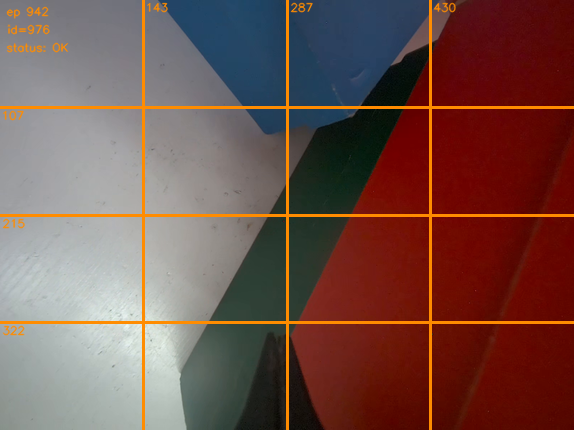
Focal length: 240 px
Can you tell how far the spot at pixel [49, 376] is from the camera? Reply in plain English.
The distance between the lens and the spot at pixel [49, 376] is 17.4 cm.

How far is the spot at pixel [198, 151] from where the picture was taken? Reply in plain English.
The camera's distance to the spot at pixel [198, 151] comes out to 20.8 cm.

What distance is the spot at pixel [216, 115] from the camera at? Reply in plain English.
Seen from the camera, the spot at pixel [216, 115] lies at a depth of 21.1 cm.

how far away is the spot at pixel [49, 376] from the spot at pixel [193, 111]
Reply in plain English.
distance from the spot at pixel [193, 111] to the spot at pixel [49, 376] is roughly 22.5 cm

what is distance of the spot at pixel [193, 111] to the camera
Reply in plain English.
The distance between the lens and the spot at pixel [193, 111] is 20.1 cm.

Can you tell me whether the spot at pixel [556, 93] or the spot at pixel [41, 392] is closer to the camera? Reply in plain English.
Measured from the camera, the closer of the spot at pixel [556, 93] and the spot at pixel [41, 392] is the spot at pixel [556, 93].

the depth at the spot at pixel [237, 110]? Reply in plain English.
As far as I can tell, the spot at pixel [237, 110] is 22.0 cm from the camera.

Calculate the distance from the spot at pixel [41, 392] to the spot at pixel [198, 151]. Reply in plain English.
Going straight from the spot at pixel [41, 392] to the spot at pixel [198, 151] covers 21.2 cm.

